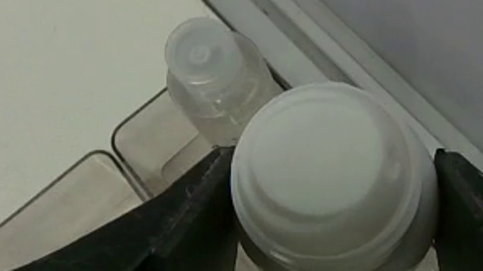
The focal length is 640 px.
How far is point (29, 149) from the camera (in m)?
0.359
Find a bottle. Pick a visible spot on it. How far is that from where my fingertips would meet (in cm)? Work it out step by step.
Where the fingertips would meet: pixel (335, 164), depth ≈ 14.9 cm
Bottle: pixel (220, 81), depth ≈ 24.2 cm
Forward = object depth − fingertip depth = 24.2 − 14.9 = 9.3 cm
Right of the fingertips ≈ -4.4 cm
Down from the fingertips ≈ -1.8 cm
Total distance = √(forward² + right² + down²) = √(9.3² + (-4.4)² + (-1.8)²) = 10.4 cm
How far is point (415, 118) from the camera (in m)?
0.357
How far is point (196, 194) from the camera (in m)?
0.111
